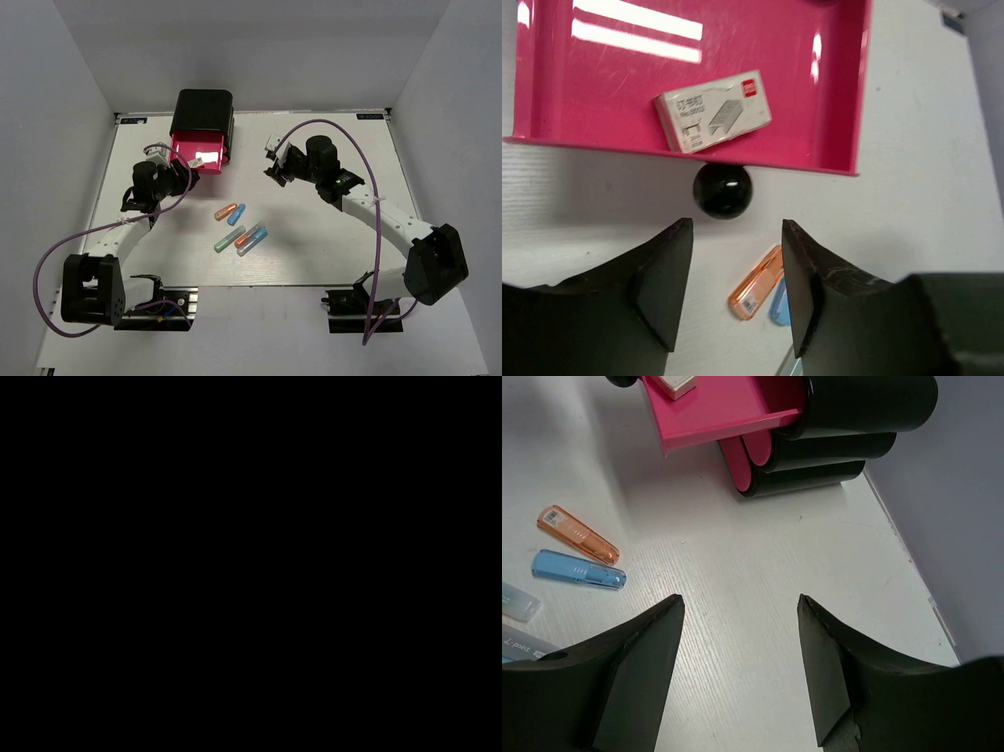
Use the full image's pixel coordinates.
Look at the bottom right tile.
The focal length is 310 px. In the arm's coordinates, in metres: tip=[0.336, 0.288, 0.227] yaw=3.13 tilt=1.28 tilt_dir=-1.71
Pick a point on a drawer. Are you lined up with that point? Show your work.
Drawer: pixel (722, 407)
Spot straight below the gripper: (671, 646)
Gap right in the image ≈ 0.006 m
Gap up in the image ≈ 0.211 m
Image right, in the arm's axes = (cos(yaw), sin(yaw)) = (cos(3.13), sin(3.13)) = (-1.000, 0.012)
Image up, in the arm's axes = (-sin(yaw), cos(yaw)) = (-0.012, -1.000)
Move = gap right * image right + gap up * image up = 0.006 * (-1.000, 0.012) + 0.211 * (-0.012, -1.000) = (-0.009, -0.211) m
New position = tip + move = (0.336, 0.288) + (-0.009, -0.211) = (0.327, 0.077) m
Distance to move = sqrt((-0.009)^2 + (-0.211)^2) = 0.211 m
Lined up (within 0.02 m)? 0.211 >= 0.02, so no
